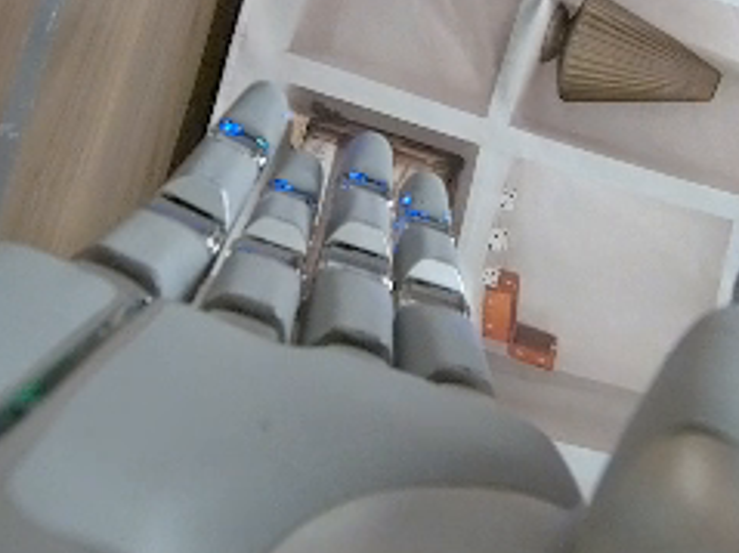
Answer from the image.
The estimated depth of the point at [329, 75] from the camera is 46.0 cm.
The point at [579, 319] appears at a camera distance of 48.1 cm.
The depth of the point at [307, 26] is 45.4 cm.
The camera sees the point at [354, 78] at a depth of 46.2 cm.
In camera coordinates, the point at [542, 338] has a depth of 47.4 cm.
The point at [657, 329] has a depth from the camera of 48.4 cm.
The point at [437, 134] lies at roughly 47.3 cm from the camera.
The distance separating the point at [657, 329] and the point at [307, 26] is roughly 31.7 cm.
